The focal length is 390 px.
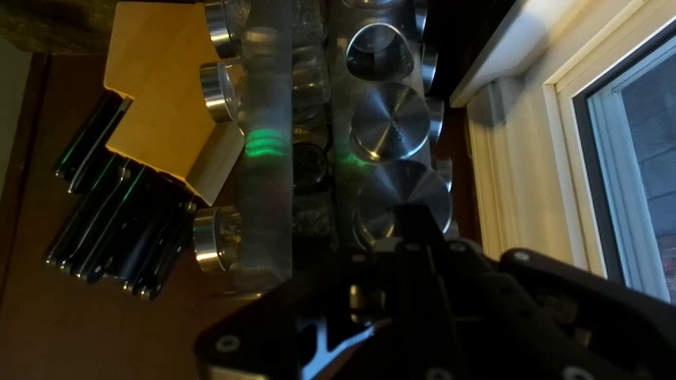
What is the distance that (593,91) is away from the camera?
1.306ft

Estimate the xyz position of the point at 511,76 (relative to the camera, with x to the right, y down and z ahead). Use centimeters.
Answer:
(20.7, -14.0, 47.1)

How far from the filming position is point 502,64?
1.486 ft

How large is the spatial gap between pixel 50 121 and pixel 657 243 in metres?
0.699

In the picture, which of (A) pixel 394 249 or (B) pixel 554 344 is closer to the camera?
(B) pixel 554 344

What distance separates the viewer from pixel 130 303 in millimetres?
457

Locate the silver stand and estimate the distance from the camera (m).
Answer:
[264,211], 0.234 m

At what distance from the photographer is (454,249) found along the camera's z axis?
0.417ft

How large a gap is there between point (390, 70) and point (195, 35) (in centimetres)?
26.4

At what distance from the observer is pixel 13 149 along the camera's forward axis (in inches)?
19.35

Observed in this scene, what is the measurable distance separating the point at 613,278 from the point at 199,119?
1.367ft

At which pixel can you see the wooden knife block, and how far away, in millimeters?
[159,89], 409 millimeters

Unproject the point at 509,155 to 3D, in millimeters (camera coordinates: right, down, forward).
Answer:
(190, -40, 438)

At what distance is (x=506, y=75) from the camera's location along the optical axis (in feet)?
1.547

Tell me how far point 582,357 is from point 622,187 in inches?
13.84

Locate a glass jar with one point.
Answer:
[385,181]

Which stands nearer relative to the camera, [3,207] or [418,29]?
[418,29]

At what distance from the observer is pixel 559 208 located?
0.372 meters

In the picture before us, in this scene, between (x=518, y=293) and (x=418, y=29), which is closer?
(x=518, y=293)

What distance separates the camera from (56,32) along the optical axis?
50.2cm
